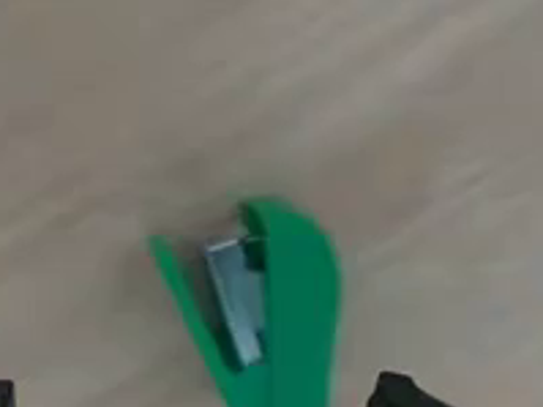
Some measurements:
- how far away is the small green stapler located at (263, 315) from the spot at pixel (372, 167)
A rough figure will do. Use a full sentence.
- As the crow flies, the spot at pixel (372, 167) to the small green stapler located at (263, 315) is 3 centimetres.
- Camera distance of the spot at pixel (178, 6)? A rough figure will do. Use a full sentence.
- The spot at pixel (178, 6) lies at roughly 15 centimetres from the camera.
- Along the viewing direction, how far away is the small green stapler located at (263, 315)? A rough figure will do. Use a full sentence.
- The estimated depth of the small green stapler located at (263, 315) from the camera is 14 centimetres.
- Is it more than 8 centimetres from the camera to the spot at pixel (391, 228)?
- yes
